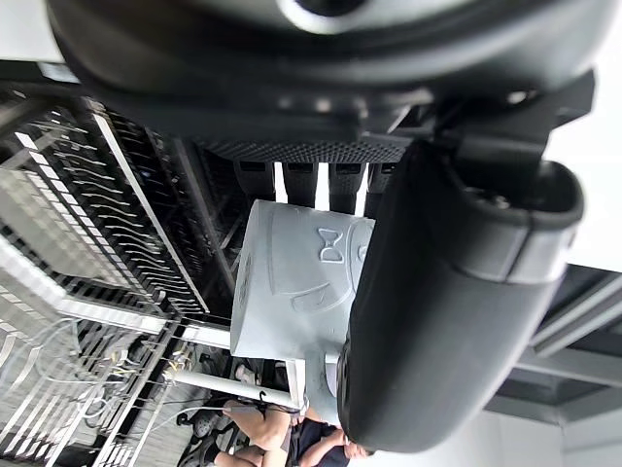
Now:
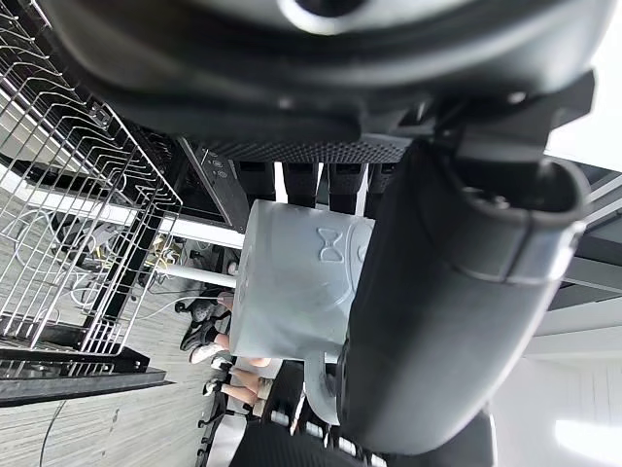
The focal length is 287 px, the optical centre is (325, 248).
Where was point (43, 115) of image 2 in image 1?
[105, 243]
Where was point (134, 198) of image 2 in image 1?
[165, 309]
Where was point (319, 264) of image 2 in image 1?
moved
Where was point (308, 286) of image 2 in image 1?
moved
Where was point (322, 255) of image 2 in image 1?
moved
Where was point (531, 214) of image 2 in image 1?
on the gripper
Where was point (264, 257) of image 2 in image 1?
moved
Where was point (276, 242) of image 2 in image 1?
moved
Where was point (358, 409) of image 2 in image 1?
on the gripper
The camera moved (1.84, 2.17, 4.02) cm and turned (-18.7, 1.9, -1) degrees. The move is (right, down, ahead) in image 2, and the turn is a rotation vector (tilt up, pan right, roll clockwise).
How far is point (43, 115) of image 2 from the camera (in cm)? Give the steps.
Same point in image 1: (105, 243)
Lens distortion: too large to triangulate
Depth by eye ≈ 39.3 cm
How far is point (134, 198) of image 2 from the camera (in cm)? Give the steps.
Same point in image 1: (165, 309)
Lens distortion: small
With the camera's turn undone = (165, 309) rotated by (18.7, -1.9, 1) degrees = (154, 212)
Parallax in x = 154 - 134 = 20 px
Pixels from centre = 154 - 325 = -171 px
Depth = (focal length · move right - pixels from centre · move ahead) / parallax = (287 · 1.84 - (-171) · 4.02) / 20 = (528.08 - (-687.42)) / 20 = 1215.5 / 20 = 60.8 cm
